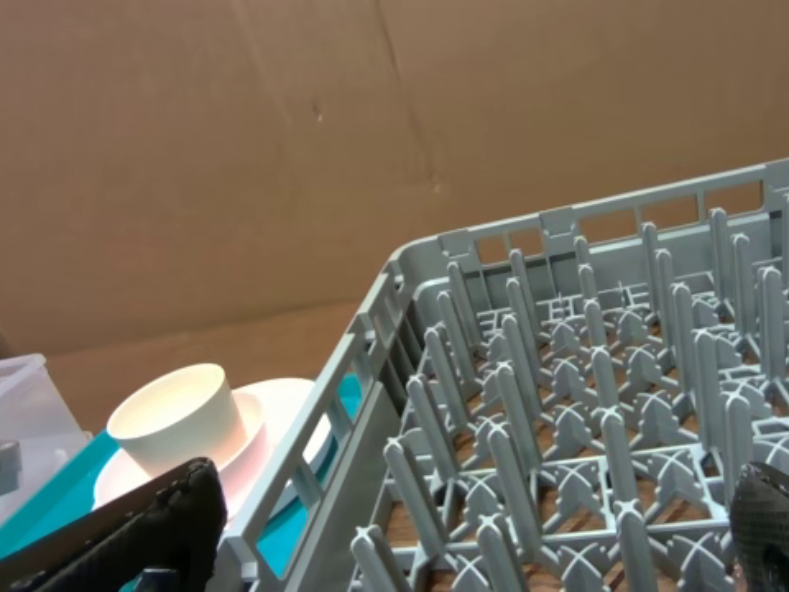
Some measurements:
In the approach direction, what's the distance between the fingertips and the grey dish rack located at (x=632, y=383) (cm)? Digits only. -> 23.9
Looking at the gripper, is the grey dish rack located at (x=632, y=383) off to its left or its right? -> right
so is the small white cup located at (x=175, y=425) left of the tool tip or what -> Yes
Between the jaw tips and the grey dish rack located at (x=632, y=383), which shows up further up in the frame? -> The grey dish rack located at (x=632, y=383)
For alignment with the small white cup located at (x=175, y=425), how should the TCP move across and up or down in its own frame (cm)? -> 18.7 left; 13.9 down
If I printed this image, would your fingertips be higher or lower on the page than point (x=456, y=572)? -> Higher
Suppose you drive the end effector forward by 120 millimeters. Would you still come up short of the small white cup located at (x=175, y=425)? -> Yes
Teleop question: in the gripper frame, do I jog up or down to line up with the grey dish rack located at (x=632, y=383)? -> down
